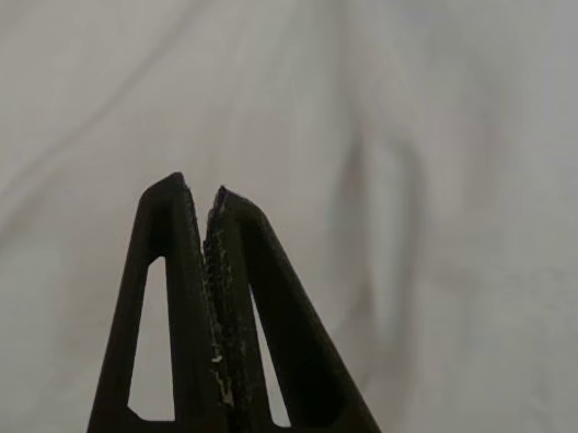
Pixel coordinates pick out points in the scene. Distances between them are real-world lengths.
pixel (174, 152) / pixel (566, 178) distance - 14.6cm
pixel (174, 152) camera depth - 28.5cm
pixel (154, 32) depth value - 29.5cm
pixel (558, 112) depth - 28.5cm
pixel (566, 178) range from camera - 28.1cm
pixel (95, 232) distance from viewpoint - 27.4cm
